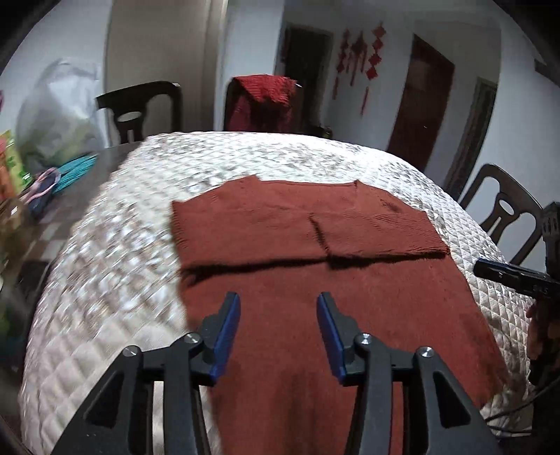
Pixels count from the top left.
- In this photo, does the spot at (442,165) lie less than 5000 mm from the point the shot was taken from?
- yep
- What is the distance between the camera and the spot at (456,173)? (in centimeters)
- 199 cm
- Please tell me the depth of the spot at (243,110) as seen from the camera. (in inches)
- 35 in
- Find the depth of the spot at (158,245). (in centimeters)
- 21 cm
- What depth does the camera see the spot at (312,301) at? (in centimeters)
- 17 cm
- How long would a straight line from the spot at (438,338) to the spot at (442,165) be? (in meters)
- 3.12 m
